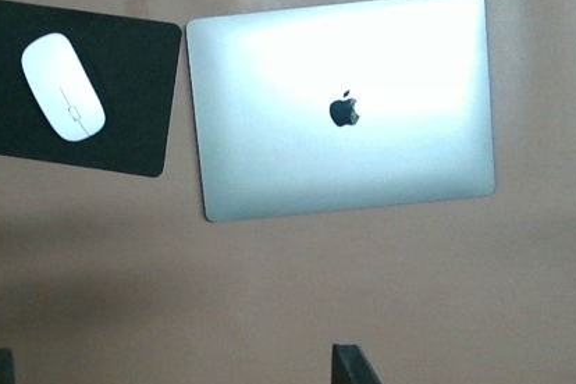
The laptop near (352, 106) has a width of 208 millimetres.
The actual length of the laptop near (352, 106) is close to 301 millimetres.
